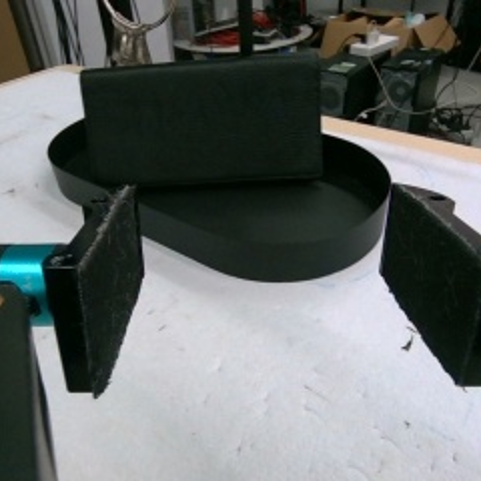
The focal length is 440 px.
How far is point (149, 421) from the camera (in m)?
0.196
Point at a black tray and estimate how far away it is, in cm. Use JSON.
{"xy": [271, 231], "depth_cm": 30.3}
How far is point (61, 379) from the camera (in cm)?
21.7
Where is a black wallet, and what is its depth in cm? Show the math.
Pixel: (205, 121)
Edges: (87, 126), (319, 114)
Span in pixels = √((319 − 87)² + (126 − 114)²) = 232 px
Actual span ≈ 18.2 cm
Distance from the camera = focal length × actual span / span in pixels = 440 × 18.2 / 232 = 34.5 cm
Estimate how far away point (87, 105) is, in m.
0.342
